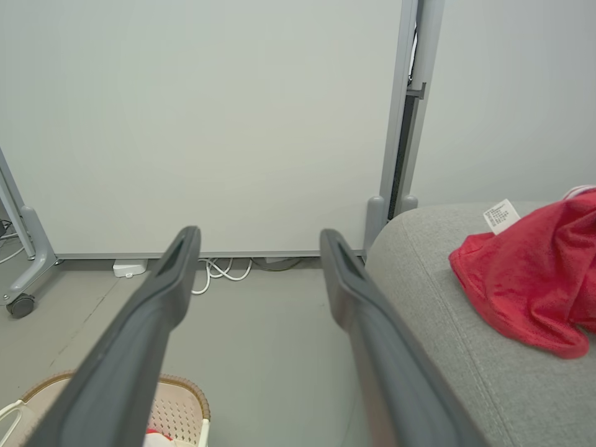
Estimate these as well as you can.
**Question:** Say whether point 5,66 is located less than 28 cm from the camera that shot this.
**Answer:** nope

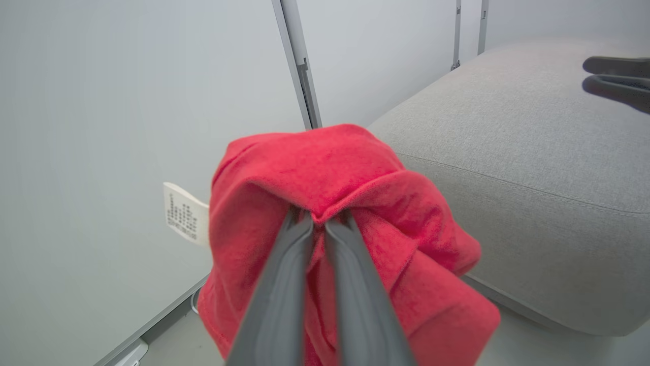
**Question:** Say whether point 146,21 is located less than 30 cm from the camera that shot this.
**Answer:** nope

